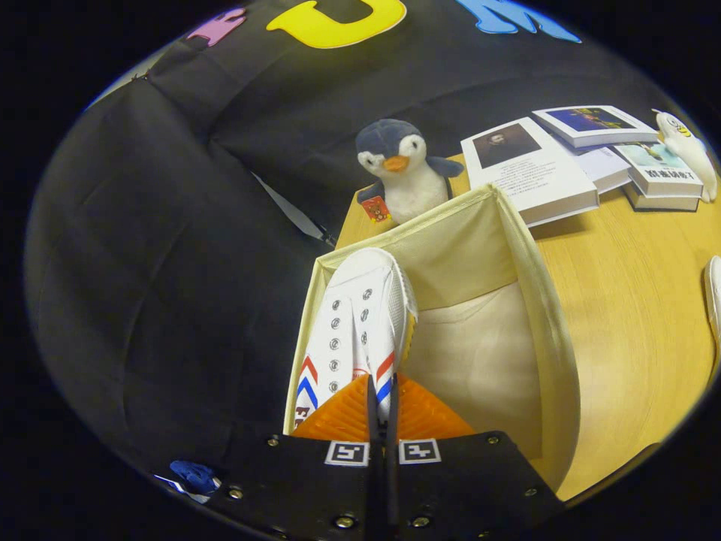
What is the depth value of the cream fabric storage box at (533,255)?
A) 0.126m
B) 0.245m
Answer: A) 0.126m
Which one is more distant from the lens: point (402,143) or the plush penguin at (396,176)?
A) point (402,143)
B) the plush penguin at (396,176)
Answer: B) the plush penguin at (396,176)
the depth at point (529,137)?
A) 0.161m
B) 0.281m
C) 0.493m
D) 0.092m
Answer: B) 0.281m
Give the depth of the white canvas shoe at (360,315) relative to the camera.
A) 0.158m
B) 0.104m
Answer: A) 0.158m
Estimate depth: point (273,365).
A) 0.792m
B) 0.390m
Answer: A) 0.792m
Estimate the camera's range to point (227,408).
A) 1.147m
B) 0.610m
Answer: B) 0.610m
